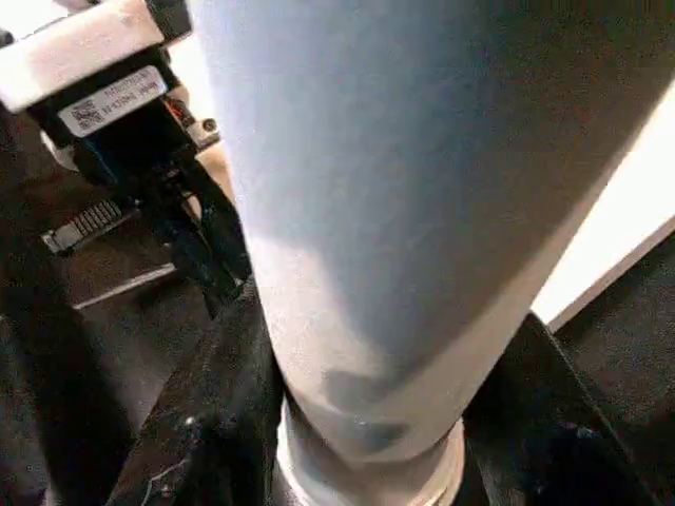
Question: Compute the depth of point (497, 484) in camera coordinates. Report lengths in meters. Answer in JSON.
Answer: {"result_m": 0.078}

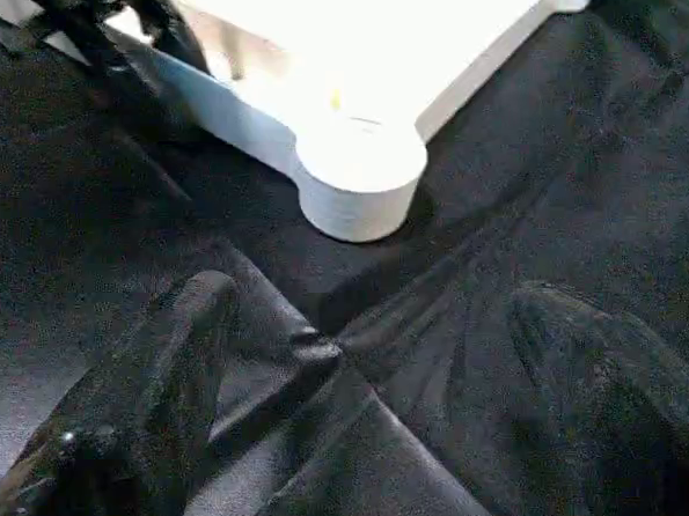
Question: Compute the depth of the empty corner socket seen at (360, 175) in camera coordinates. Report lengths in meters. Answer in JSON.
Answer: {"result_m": 0.205}

